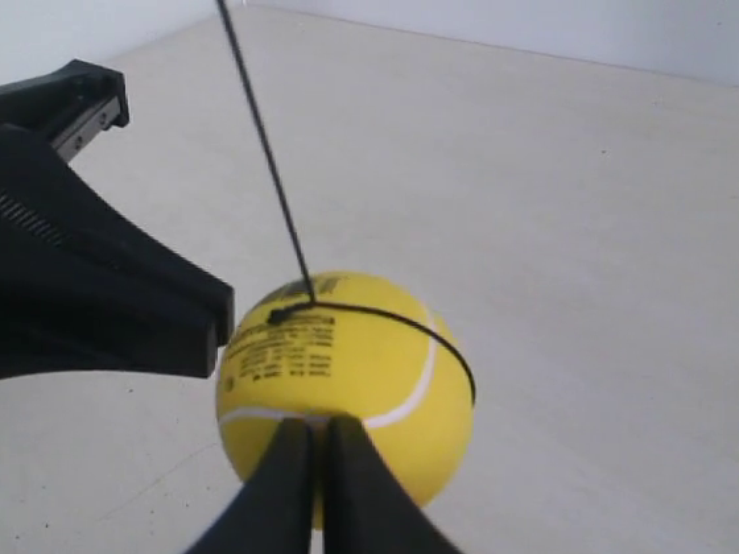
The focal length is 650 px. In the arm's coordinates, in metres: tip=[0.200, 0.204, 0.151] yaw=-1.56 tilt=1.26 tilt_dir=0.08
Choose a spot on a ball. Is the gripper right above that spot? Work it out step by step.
Ball: at (345, 389)
Where the gripper would land: (321, 463)
Error right in the picture ≈ 0.007 m
Error up in the picture ≈ 0.004 m
Picture right, in the arm's axes = (cos(yaw), sin(yaw)) = (cos(-1.56), sin(-1.56)) = (0.011, -1.000)
Picture up, in the arm's axes = (-sin(yaw), cos(yaw)) = (1.000, 0.011)
Move = error right × picture right + error up × picture up = 0.007 × (0.011, -1.000) + 0.004 × (1.000, 0.011) = (0.004, -0.007) m
Goal = tip + move = (0.200, 0.204) + (0.004, -0.007) = (0.204, 0.197) m
Length of the move = √(0.004² + (-0.007)²) = 0.008 m
Lined up (within 0.02 m)? 0.008 < 0.02, so yes
